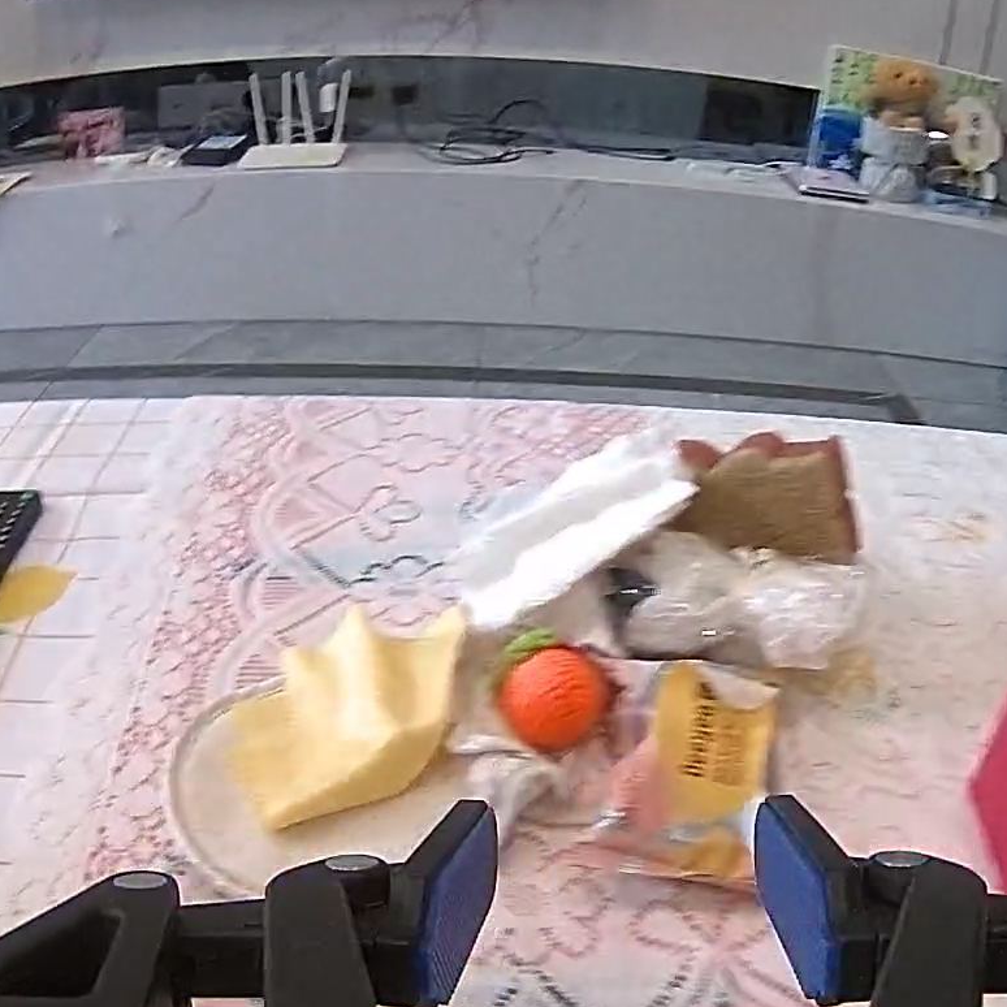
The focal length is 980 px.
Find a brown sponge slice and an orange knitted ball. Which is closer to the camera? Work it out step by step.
Brown sponge slice: at (777, 496), depth ≈ 46.2 cm
Orange knitted ball: at (556, 698), depth ≈ 39.9 cm
Depths: 39.9 < 46.2
Closer: orange knitted ball
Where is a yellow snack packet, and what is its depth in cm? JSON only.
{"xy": [699, 776], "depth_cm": 36.9}
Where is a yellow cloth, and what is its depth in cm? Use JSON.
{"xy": [348, 724], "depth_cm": 38.6}
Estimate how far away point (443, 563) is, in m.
0.517
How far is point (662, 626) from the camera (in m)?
0.432
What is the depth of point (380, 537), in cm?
52.7
